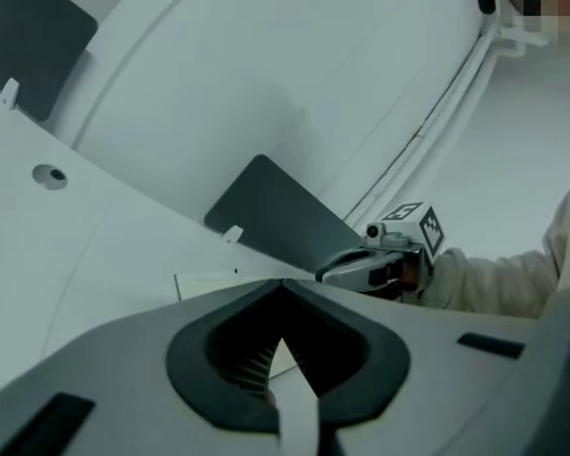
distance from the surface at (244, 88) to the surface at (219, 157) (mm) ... 187
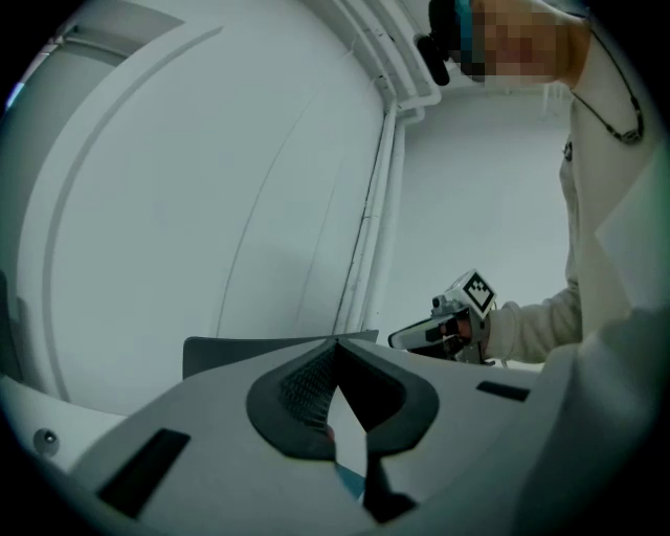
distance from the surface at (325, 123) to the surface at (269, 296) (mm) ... 755
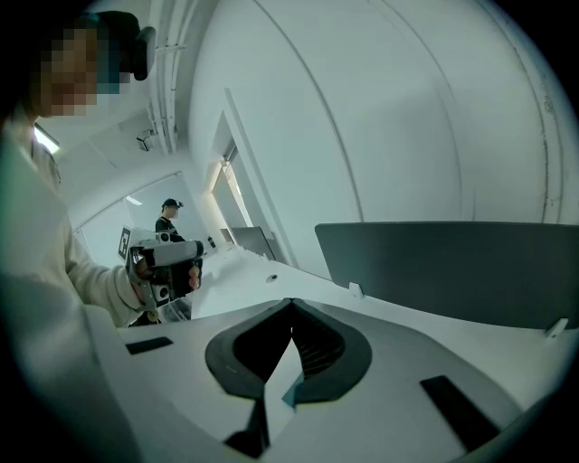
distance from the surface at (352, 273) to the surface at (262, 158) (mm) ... 621
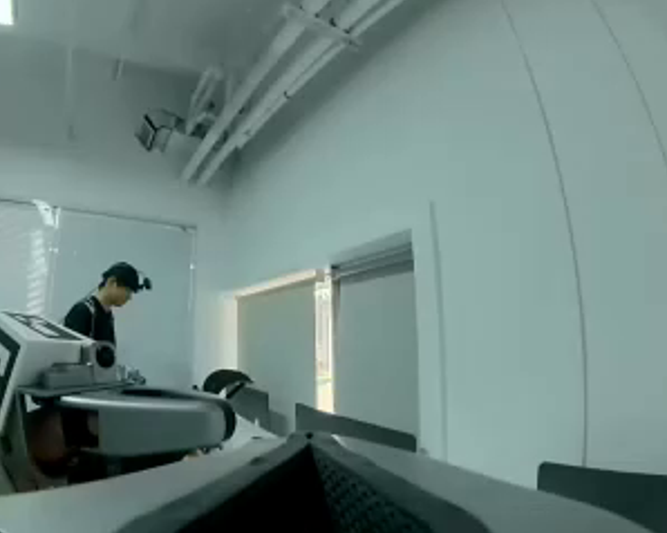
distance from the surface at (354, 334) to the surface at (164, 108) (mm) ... 2860
